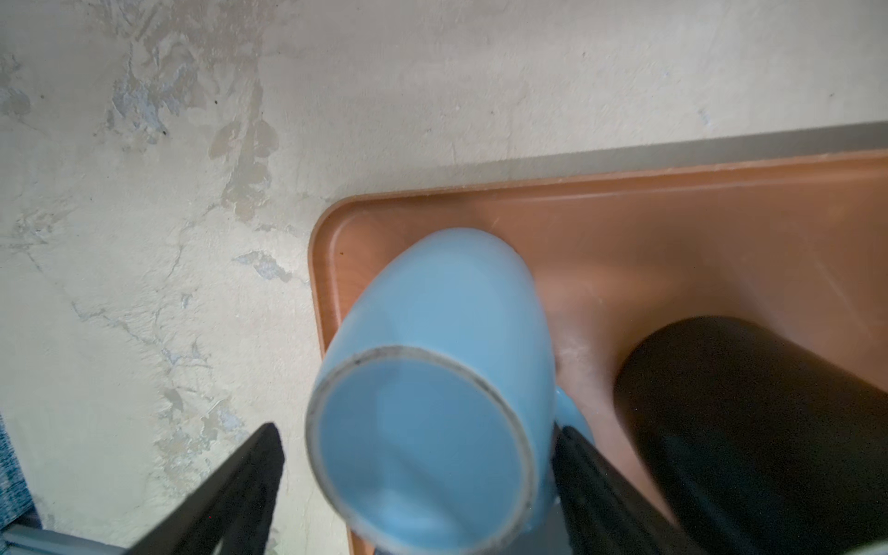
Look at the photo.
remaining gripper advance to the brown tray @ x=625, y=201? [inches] 3
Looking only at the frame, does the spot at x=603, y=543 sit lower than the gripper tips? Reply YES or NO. YES
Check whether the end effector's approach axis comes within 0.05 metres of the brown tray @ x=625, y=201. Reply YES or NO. NO
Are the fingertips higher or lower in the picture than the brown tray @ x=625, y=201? lower
